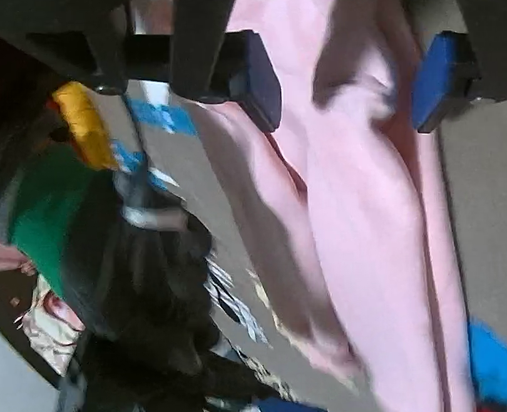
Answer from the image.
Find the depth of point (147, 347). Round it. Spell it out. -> Twenty-six centimetres
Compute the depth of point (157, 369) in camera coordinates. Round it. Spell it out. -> Twenty-seven centimetres
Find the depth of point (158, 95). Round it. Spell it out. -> Forty-two centimetres
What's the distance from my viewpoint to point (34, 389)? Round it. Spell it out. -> One hundred forty-nine centimetres
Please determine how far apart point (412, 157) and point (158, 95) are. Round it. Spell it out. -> Thirty centimetres
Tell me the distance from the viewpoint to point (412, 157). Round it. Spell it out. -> Eighteen centimetres
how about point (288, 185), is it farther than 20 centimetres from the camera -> Yes
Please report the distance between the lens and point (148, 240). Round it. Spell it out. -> Twenty-six centimetres
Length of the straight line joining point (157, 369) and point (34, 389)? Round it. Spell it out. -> One hundred fifty-five centimetres
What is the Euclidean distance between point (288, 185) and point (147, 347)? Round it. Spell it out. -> Thirteen centimetres
